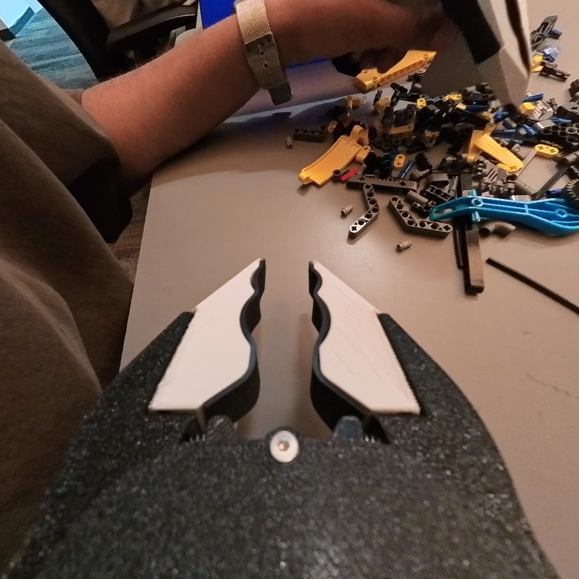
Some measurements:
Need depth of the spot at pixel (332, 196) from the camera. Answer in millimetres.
214 millimetres or so.

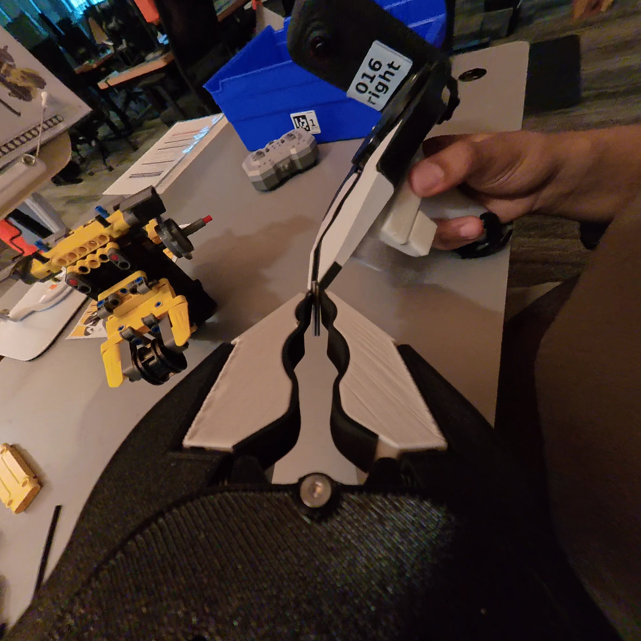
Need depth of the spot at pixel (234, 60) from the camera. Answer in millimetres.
424 millimetres or so.

